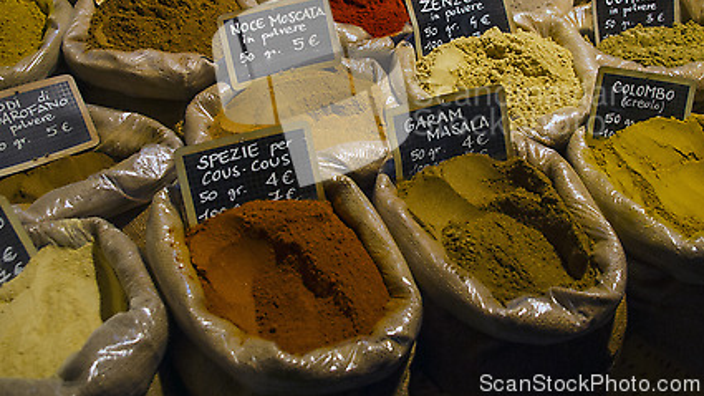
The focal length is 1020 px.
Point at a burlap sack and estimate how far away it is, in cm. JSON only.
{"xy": [552, 121], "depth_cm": 130.3}
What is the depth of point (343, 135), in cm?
127.2
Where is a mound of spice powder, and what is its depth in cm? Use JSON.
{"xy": [289, 274], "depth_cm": 111.2}
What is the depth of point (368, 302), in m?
1.07
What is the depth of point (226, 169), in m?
1.16
